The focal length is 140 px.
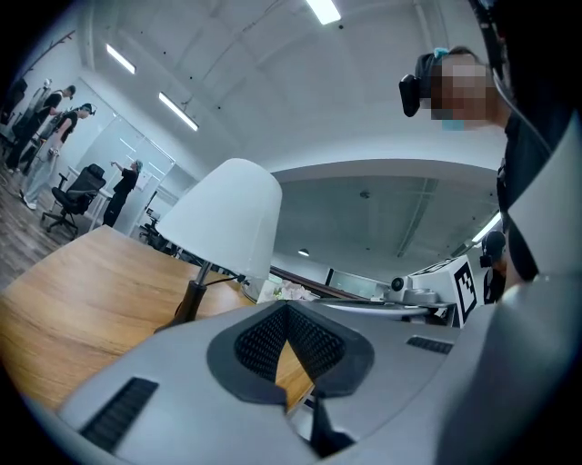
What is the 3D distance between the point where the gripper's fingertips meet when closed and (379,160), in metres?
1.440

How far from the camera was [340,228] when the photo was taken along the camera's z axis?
13.050ft

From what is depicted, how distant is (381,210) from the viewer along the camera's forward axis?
9.186 ft

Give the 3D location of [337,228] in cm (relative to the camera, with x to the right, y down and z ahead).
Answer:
(144.3, -11.7, 403.5)

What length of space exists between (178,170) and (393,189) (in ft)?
20.876

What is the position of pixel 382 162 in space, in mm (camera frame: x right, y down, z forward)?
(855, -654, 1054)

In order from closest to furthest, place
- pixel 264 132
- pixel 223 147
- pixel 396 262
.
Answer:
pixel 264 132, pixel 223 147, pixel 396 262

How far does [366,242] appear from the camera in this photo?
4.129m

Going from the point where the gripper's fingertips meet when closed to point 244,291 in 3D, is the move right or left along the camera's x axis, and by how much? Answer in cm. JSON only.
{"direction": "left", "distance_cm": 29.0}

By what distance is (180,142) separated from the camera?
335.6 centimetres

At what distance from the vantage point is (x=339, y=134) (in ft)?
5.582

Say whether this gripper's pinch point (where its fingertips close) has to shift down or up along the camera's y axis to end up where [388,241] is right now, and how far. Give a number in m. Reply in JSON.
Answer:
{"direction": "down", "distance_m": 0.217}

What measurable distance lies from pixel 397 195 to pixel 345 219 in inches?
57.67

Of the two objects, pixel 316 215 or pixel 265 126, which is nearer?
pixel 265 126

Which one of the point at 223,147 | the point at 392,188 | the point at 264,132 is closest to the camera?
the point at 392,188

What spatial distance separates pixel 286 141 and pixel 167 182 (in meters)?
5.353

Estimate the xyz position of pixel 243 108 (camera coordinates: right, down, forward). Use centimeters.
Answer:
(-100.9, -266.6, 226.5)

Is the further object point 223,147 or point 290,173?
point 223,147

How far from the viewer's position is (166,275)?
1.480 feet

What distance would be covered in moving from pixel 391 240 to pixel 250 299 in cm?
430.3

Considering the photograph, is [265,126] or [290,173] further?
[265,126]

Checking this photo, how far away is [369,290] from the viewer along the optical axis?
5443 mm

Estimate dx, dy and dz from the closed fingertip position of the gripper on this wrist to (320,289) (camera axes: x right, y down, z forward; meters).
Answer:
(0.183, 0.307, 0.708)

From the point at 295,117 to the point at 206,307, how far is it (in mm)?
3116

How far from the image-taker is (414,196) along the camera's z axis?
85.73 inches

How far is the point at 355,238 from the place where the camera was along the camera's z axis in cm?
415.4

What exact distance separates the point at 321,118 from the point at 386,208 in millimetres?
2314
